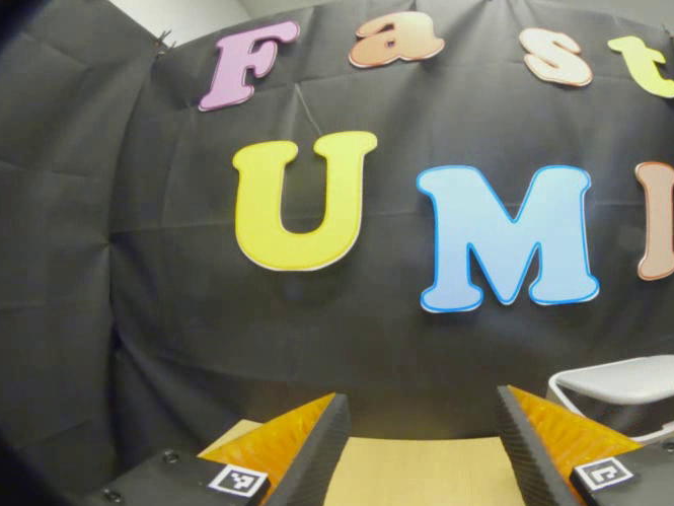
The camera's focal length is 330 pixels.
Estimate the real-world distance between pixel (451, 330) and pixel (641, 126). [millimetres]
770 millimetres
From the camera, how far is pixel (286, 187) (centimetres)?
73.5 centimetres
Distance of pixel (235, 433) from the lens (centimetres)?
70.9 centimetres
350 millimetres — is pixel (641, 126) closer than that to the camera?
No
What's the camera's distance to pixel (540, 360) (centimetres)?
55.3 centimetres
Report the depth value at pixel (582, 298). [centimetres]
52.8 centimetres
